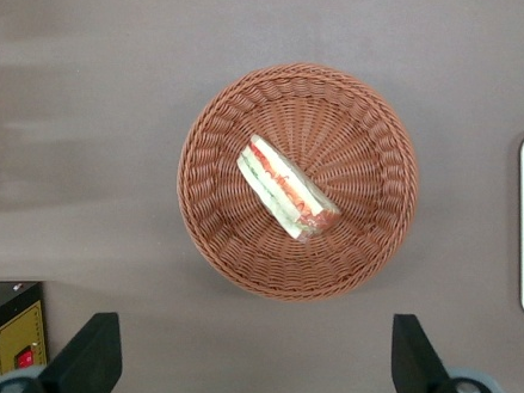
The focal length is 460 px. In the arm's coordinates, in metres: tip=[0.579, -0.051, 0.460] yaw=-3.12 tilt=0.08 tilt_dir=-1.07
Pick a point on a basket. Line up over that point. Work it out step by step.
Basket: at (316, 112)
Spot straight below the gripper: (294, 190)
Error right in the image: about 0.027 m
Error up in the image: about 0.088 m
Image right, in the arm's axes = (cos(yaw), sin(yaw)) = (cos(-3.12), sin(-3.12)) = (-1.000, -0.022)
Image up, in the arm's axes = (-sin(yaw), cos(yaw)) = (0.022, -1.000)
Move = error right * image right + error up * image up = 0.027 * (-1.000, -0.022) + 0.088 * (0.022, -1.000) = (-0.025, -0.089) m
New position = tip + move = (0.579, -0.051) + (-0.025, -0.089) = (0.554, -0.140) m
Length of the move = sqrt((-0.025)^2 + (-0.089)^2) = 0.092 m
Lined up to begin with (within 0.02 m)? 0.092 >= 0.02, so no
